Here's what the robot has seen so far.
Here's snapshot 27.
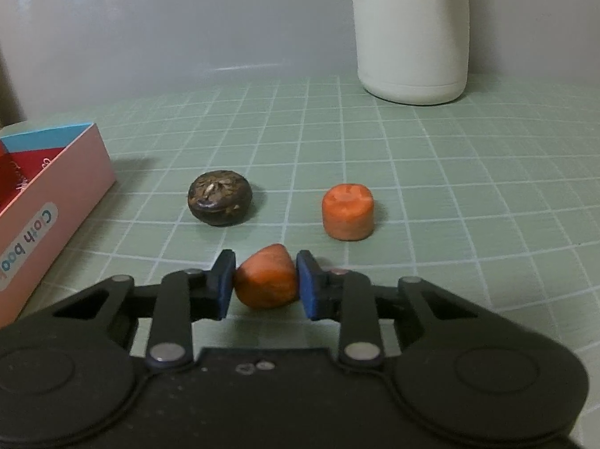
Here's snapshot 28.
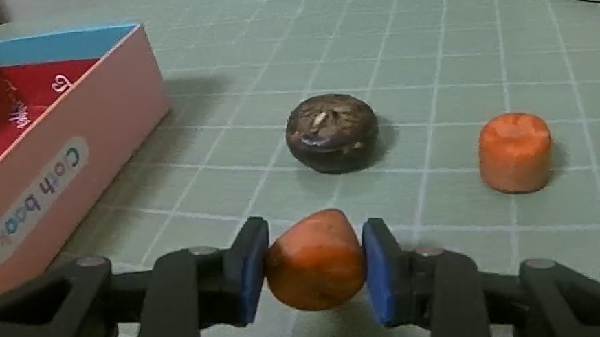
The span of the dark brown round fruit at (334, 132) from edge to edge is 1.6 inches.
